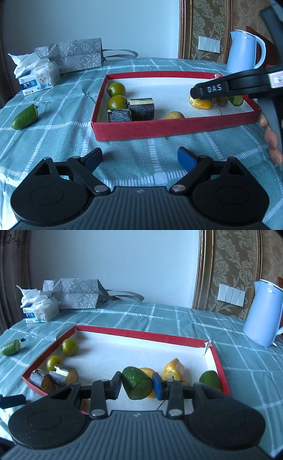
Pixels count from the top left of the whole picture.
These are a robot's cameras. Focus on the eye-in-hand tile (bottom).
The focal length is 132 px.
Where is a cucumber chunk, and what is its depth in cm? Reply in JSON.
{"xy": [137, 383], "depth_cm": 11.8}
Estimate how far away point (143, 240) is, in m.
0.540
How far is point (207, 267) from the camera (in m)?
0.492
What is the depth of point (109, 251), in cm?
60.3
